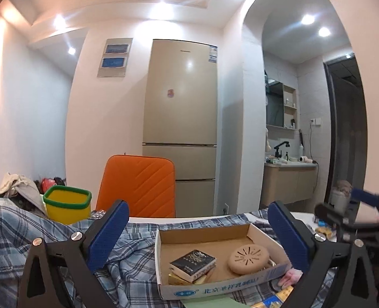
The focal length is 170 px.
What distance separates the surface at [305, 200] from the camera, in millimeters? It's about 1740 millimeters away.
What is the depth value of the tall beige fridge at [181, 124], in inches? The tall beige fridge at [181, 124] sits about 43.9 inches away.
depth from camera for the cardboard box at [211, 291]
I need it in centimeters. It's 18.2 centimeters away.
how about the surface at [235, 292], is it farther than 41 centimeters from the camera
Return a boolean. false
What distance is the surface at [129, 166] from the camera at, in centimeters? Somewhere near 69.8 centimeters.
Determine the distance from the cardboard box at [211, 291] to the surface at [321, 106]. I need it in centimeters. roughly 228.5 centimeters
